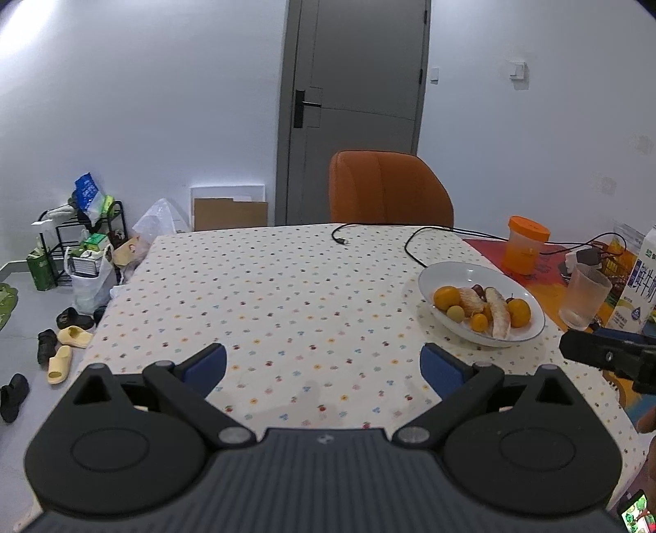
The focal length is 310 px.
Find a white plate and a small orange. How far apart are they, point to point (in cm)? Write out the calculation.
White plate: at (449, 272), depth ≈ 47.7 cm
Small orange: at (447, 297), depth ≈ 40.4 cm
Offset in the image plane ≈ 4.9 cm
Depth offset = 47.7 - 40.4 = 7.3 cm
Total distance = sqrt(offset in the image plane^2 + depth offset^2) = sqrt(4.9^2 + 7.3^2) = 8.8 cm
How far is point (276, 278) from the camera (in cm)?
47.5
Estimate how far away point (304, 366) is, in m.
0.323
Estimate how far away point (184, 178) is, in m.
1.608
